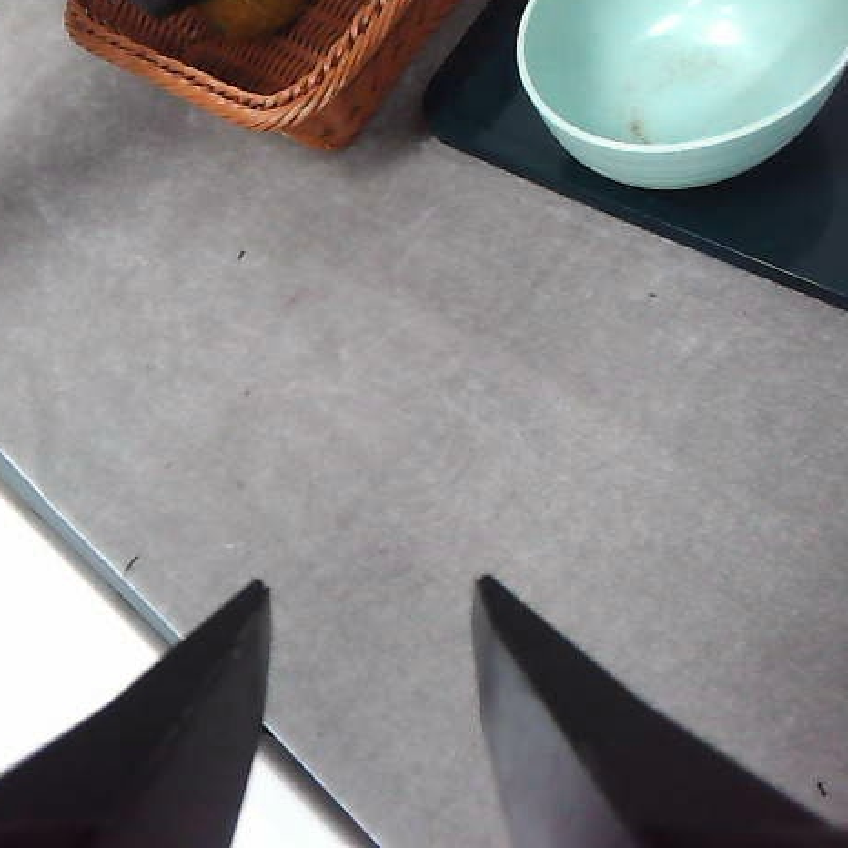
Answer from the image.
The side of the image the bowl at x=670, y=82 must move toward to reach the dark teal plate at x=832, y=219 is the right.
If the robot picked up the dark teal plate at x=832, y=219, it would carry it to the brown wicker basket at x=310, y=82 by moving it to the left in the frame.
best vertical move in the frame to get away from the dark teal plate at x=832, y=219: down
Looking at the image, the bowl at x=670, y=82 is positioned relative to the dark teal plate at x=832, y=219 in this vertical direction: up.
